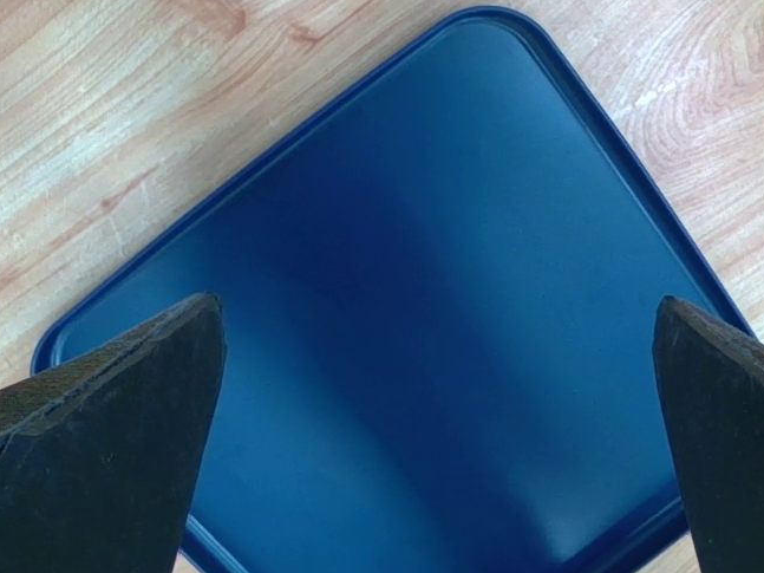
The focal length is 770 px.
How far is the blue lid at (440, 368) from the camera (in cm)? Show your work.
Real span ≈ 19.3 cm
Edges: (194, 563), (662, 195)
Span in pixels = sqrt((662 - 194)^2 + (563 - 195)^2) = 595 px
Distance from the camera = focal length * real span / span in pixels = 770 * 19.3 / 595 = 25.0 cm
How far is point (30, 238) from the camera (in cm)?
22.5
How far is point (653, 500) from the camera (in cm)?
27.0
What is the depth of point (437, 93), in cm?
23.1
